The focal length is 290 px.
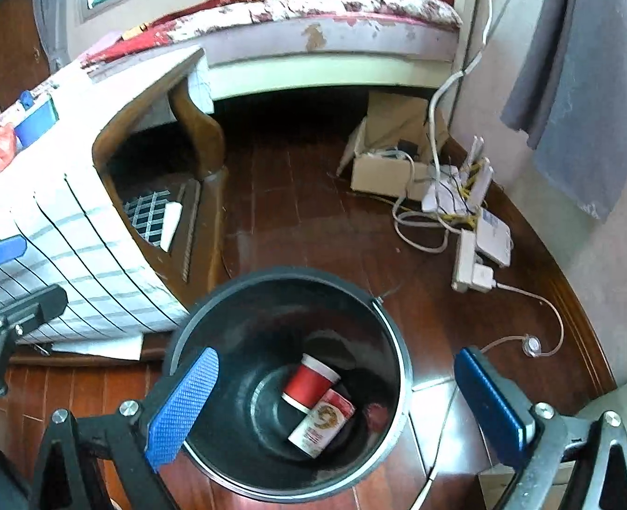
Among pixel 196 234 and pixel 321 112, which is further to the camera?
pixel 321 112

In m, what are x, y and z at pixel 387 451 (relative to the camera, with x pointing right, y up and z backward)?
(0.060, -0.166, -0.195)

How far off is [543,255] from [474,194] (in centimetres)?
24.0

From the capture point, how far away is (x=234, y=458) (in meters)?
0.264

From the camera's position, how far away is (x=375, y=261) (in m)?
0.625

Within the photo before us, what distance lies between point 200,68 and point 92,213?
521 mm

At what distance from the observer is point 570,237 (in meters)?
0.452

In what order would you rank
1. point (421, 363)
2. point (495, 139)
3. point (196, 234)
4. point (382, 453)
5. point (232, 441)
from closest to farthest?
point (382, 453), point (232, 441), point (421, 363), point (196, 234), point (495, 139)

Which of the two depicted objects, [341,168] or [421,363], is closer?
[421,363]

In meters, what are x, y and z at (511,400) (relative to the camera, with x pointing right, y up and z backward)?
(0.057, -0.043, -0.061)

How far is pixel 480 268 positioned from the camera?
0.538m

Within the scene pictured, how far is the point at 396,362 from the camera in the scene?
0.804ft

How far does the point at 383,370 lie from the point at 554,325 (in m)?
0.506

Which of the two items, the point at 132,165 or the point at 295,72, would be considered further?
the point at 132,165

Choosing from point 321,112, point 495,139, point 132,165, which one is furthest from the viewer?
point 321,112

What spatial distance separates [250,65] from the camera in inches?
24.30

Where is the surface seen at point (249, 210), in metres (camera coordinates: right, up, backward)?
(-0.172, 0.118, -0.748)

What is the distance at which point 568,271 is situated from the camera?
46.5 cm

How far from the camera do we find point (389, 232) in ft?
2.225

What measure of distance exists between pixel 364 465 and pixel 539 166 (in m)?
0.499

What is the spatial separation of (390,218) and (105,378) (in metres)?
0.779

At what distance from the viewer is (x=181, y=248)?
560 millimetres

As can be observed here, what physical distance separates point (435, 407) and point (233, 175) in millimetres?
816
